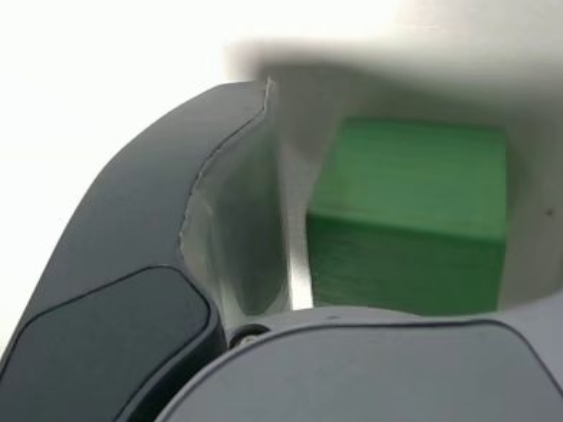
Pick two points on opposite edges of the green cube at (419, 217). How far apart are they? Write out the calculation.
Real span ~ 3.8 cm
Endpoints: (309, 208), (507, 225)
Span in pixels = sqrt((507 - 309)**2 + (225 - 208)**2) = 199 px
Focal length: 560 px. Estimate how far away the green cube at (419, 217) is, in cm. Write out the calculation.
Distance from the camera = focal length * real span / span in pixels = 560 * 3.8 / 199 = 10.7 cm
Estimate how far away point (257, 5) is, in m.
0.134
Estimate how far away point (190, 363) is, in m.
0.065
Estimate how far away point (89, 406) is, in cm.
6.0
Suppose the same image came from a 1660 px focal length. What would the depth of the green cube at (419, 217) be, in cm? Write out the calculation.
Distance from the camera = focal length * real span / span in pixels = 1660 * 3.8 / 199 = 31.7 cm
